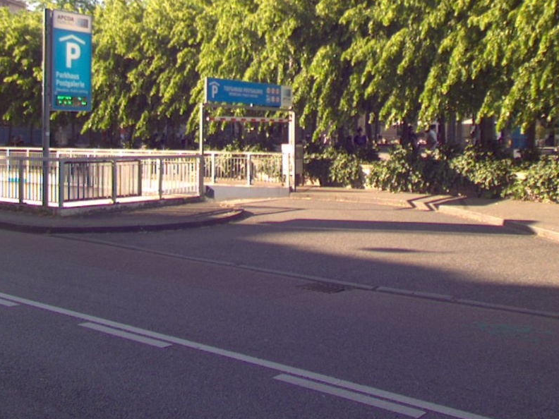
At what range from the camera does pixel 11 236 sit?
11.8 metres

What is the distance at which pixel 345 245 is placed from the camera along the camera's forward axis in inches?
428

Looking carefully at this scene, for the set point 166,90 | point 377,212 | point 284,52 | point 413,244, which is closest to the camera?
point 413,244

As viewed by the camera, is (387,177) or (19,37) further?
(19,37)

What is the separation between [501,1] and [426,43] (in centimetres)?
210

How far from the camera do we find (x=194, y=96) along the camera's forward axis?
24.2 meters

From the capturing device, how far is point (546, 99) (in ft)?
48.5

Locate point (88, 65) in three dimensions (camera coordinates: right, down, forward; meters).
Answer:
(-4.01, -2.94, 14.31)

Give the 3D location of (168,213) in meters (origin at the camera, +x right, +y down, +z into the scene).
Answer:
(-2.21, 0.07, 13.94)

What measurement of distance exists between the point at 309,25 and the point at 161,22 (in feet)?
33.8

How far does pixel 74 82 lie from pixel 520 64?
9.40 metres

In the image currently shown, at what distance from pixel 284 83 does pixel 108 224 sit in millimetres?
9805

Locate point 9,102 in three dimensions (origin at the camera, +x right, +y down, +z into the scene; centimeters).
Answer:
(-1291, -493, 3254)

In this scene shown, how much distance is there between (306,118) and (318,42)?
7.23 feet

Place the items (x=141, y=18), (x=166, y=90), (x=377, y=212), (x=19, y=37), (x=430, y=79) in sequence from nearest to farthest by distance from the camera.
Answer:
(x=377, y=212)
(x=430, y=79)
(x=166, y=90)
(x=141, y=18)
(x=19, y=37)

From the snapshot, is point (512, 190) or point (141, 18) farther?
point (141, 18)

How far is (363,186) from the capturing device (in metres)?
20.1

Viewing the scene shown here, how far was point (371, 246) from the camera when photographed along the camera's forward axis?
10.7 metres

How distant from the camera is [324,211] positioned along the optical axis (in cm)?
1554

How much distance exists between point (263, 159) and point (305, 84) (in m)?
5.39

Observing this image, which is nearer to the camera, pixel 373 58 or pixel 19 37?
pixel 373 58

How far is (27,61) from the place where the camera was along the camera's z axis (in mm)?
31188

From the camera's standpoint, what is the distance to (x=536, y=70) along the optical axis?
48.2ft
